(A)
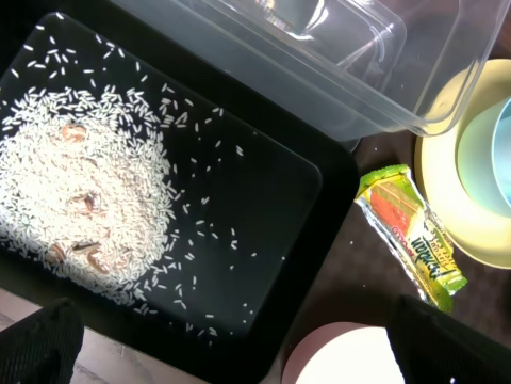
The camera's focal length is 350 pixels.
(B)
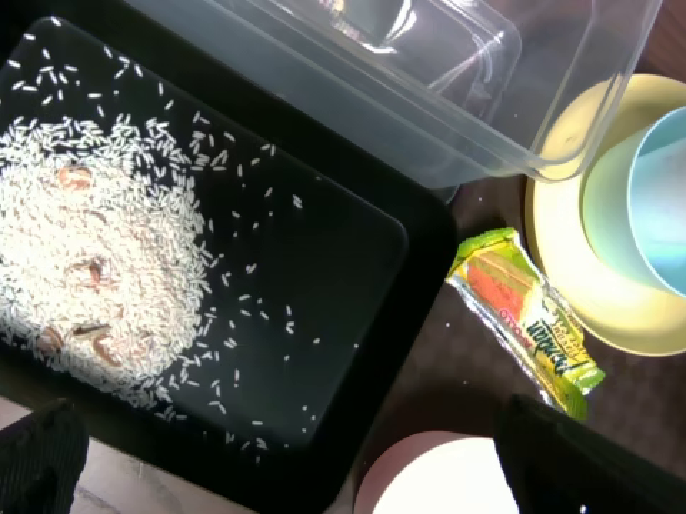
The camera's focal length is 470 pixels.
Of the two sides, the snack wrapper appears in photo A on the right.
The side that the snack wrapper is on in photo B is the right.
